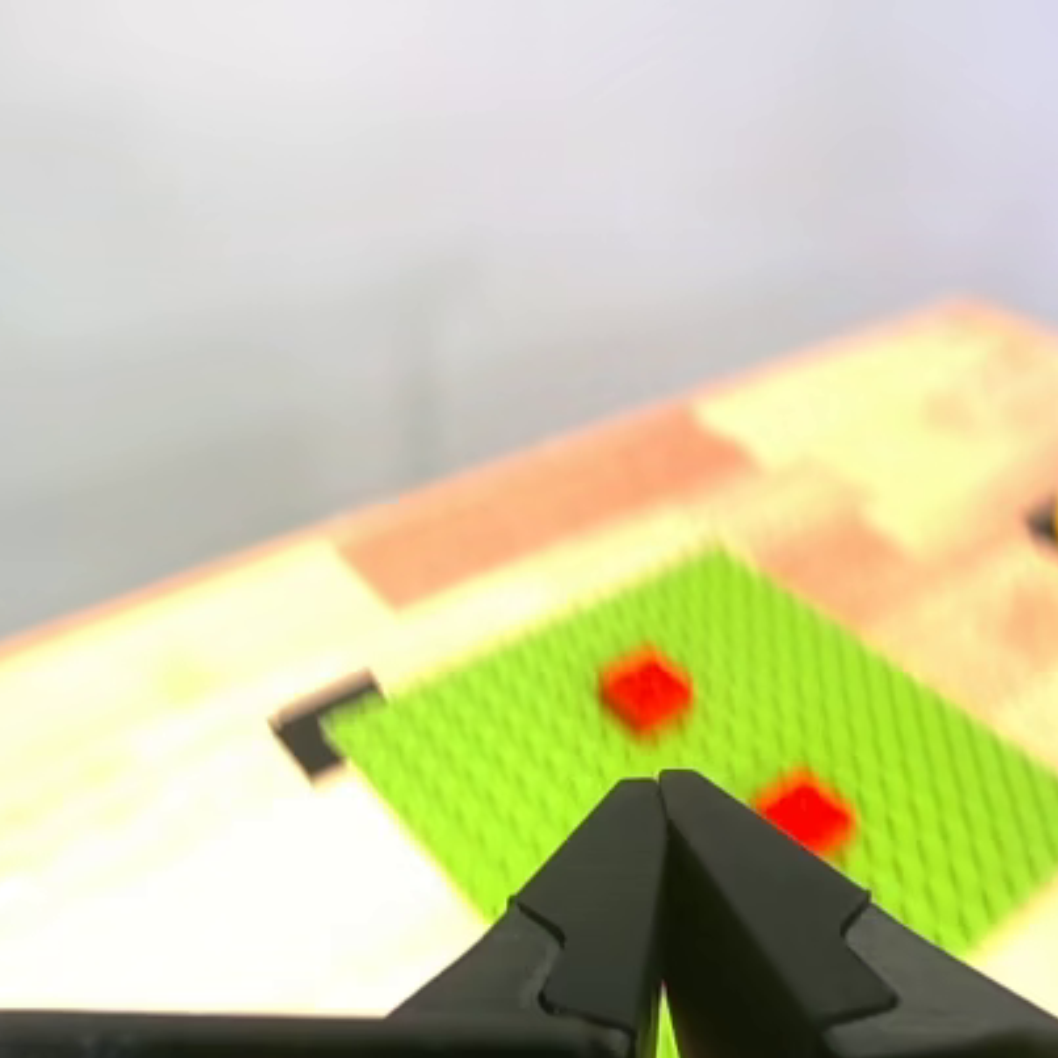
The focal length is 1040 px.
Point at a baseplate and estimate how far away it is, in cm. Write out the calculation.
Pixel: (489, 760)
Opposite edges: (335, 714), (1039, 765)
Size in pixels = √((1039 - 335)² + (765 - 714)²) = 706 px
Real size ≈ 32.4 cm
Depth = focal length · real size / size in pixels = 1040 · 32.4 / 706 = 47.7 cm
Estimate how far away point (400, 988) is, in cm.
37.1
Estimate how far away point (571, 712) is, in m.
0.48
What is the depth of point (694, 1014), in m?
0.09
